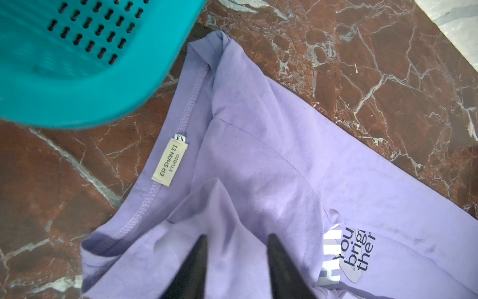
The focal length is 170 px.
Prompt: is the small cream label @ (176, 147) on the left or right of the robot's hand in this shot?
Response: left

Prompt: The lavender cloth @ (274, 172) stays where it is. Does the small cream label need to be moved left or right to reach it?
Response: right

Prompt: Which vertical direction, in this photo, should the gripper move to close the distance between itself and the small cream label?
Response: up

